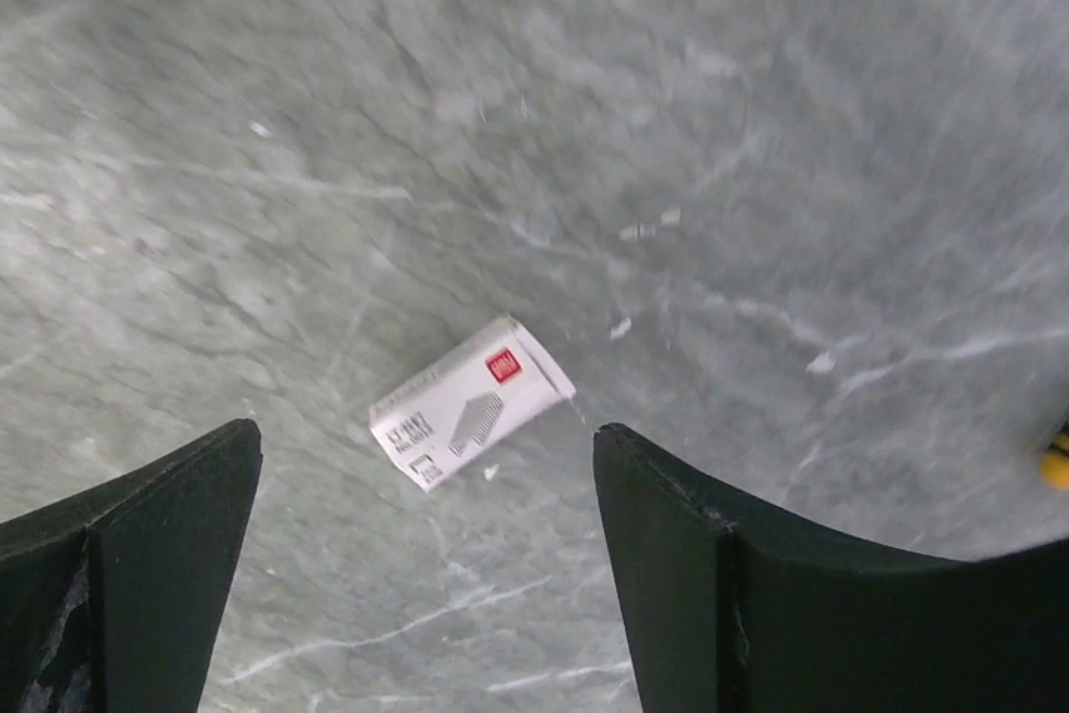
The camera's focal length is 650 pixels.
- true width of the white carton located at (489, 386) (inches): 1.2
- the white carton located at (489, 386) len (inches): 2.3
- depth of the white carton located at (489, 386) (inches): 7.8
